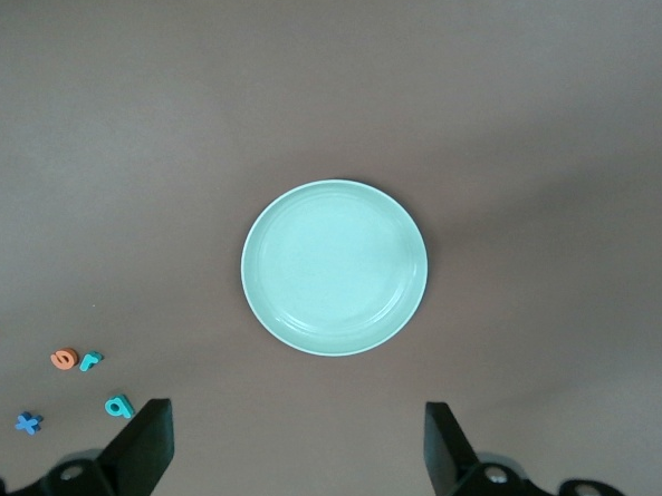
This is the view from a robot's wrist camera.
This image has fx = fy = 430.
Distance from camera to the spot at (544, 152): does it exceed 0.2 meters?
yes
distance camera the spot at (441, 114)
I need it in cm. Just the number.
43.9
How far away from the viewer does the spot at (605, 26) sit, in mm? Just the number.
416
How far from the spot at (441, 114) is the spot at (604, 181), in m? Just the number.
0.192
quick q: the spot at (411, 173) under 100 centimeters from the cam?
yes
